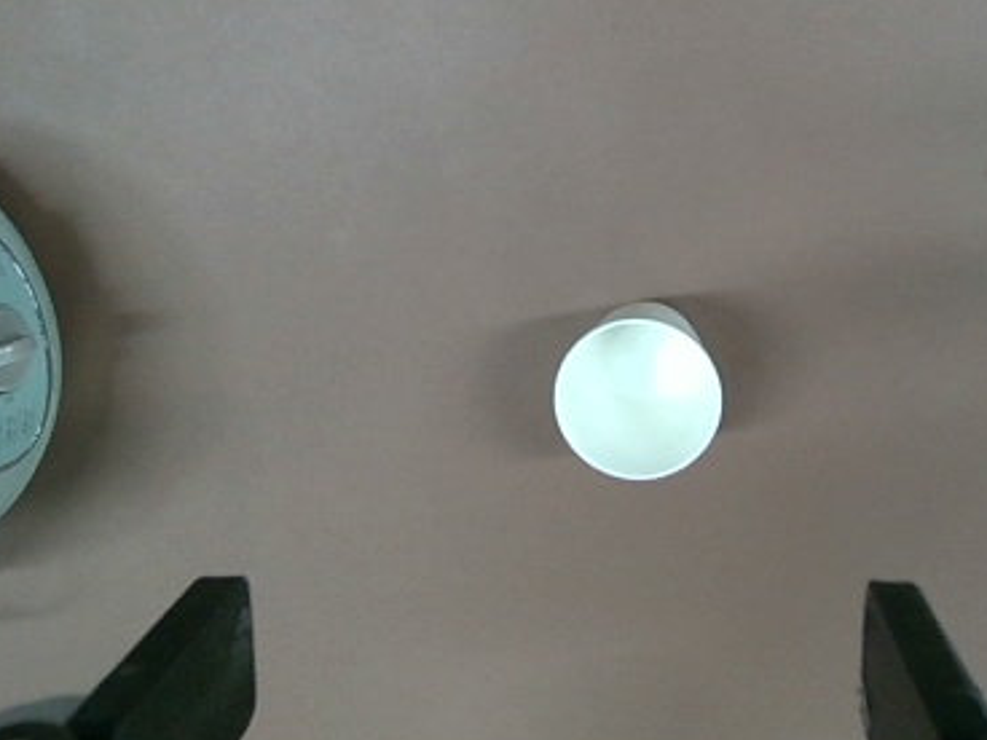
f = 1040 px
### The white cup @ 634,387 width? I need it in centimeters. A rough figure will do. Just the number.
8

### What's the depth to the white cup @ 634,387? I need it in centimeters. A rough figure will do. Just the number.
51

